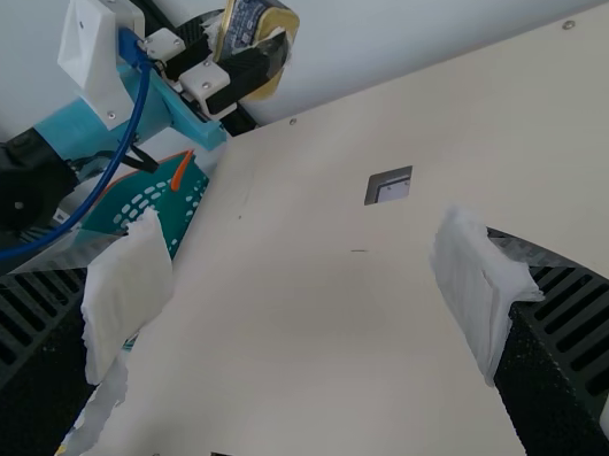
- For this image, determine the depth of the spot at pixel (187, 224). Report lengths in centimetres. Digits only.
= 81.6
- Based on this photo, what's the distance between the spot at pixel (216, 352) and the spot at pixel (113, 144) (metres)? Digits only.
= 0.318
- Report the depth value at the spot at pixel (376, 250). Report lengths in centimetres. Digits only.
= 52.2
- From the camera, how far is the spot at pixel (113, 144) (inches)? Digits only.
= 14.0
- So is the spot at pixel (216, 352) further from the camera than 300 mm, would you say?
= yes
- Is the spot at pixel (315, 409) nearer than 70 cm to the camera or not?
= yes
